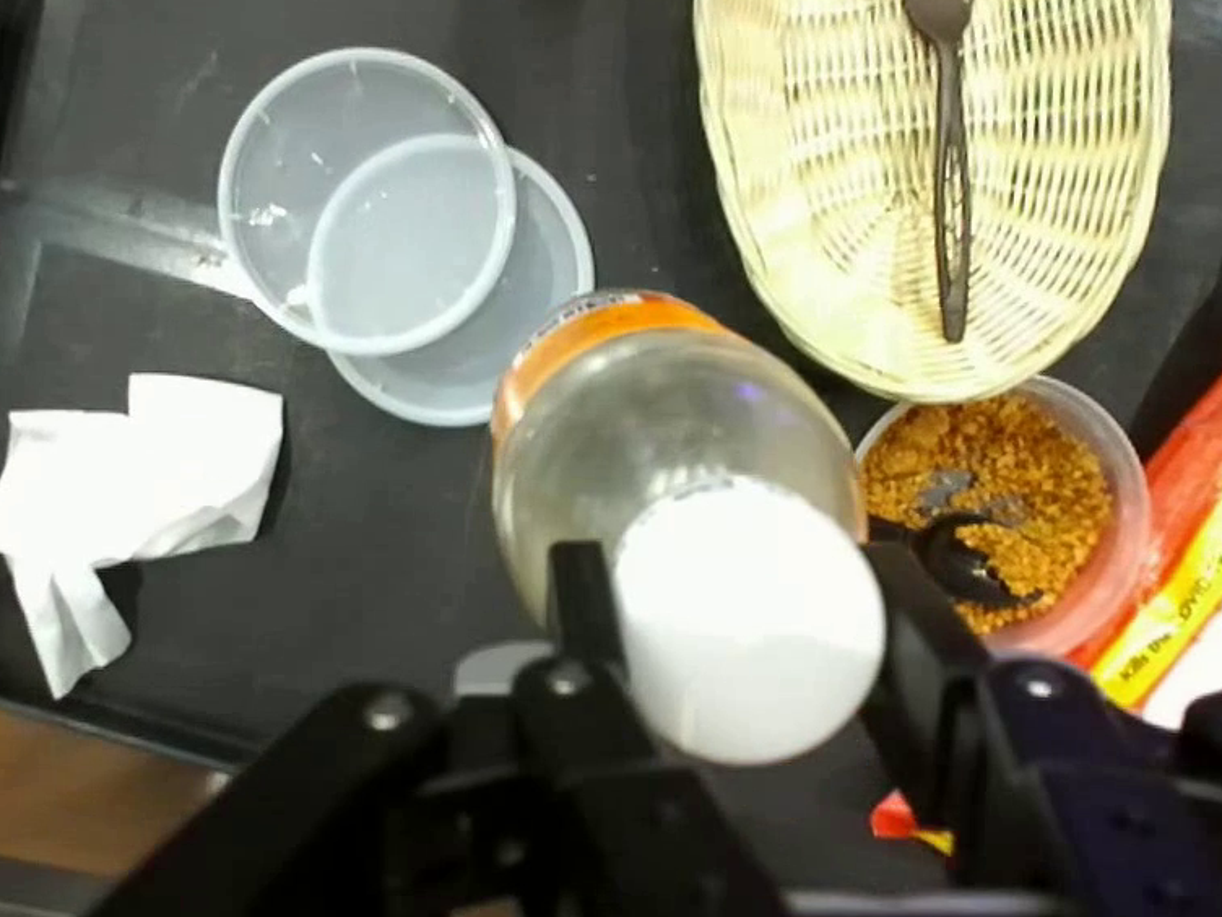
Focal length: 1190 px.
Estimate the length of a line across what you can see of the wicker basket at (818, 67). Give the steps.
Physical size ≈ 15.7 cm
Edges: (714, 154), (1164, 154)
Apparent size = 1164 - 714 = 450 px
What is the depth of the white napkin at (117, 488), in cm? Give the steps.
Physical size ≈ 12.9 cm
Edges: (14, 581), (234, 384)
Apparent size = √((234 - 14)² + (581 - 384)²) = 295 px
Depth = focal length × physical size / apparent size = 1190 × 12.9 / 295 = 52.0 cm
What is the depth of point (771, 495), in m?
0.158
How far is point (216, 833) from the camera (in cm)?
10.0
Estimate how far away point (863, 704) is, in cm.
16.9
